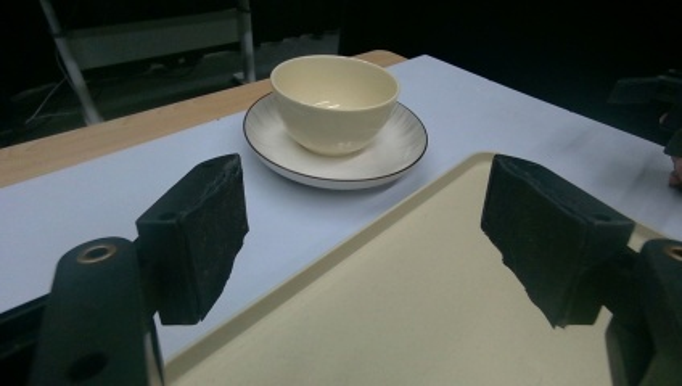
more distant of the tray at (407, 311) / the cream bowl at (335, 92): the cream bowl
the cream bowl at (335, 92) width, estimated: 10 cm
